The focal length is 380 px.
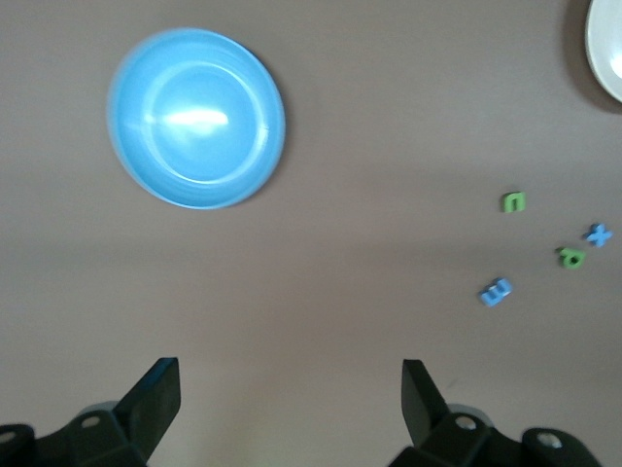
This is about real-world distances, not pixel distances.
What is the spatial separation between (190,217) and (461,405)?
0.472m

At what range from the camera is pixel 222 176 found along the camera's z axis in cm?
46.5

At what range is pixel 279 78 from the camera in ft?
1.457

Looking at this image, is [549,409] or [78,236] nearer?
[78,236]

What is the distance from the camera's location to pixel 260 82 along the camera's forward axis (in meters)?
0.431

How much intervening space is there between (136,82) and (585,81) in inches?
20.87

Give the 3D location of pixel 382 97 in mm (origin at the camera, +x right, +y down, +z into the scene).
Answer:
(82, -167, 450)

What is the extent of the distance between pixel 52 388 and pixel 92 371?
68mm

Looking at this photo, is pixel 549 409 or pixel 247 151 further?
pixel 549 409

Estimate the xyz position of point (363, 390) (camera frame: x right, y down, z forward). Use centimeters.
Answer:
(7.3, 22.3, 54.8)

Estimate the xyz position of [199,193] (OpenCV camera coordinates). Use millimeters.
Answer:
(-141, -55, 463)

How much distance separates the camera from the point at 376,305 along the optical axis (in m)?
0.516

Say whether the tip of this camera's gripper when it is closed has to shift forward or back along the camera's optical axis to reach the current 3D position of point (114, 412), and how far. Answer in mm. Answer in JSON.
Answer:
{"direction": "back", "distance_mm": 50}

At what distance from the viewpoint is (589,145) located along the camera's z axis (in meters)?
0.465

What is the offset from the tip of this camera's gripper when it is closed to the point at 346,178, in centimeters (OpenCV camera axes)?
(5.1, -13.6, 30.9)

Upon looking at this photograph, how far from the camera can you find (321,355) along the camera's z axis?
534 millimetres

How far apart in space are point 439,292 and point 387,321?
0.268 ft

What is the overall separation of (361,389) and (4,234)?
0.528m

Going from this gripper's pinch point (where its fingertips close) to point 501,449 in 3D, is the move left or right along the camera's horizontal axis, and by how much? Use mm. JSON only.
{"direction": "right", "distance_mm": 61}

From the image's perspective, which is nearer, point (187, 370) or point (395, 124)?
point (395, 124)

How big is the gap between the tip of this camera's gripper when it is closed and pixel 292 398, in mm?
424

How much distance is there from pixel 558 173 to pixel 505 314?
199 mm

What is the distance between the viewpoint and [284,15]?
1.405 ft

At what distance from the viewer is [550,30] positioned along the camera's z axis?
0.433m

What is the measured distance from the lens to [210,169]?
464 mm

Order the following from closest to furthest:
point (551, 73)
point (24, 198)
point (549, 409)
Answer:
point (551, 73)
point (24, 198)
point (549, 409)

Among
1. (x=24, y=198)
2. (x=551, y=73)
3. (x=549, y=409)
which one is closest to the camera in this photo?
(x=551, y=73)
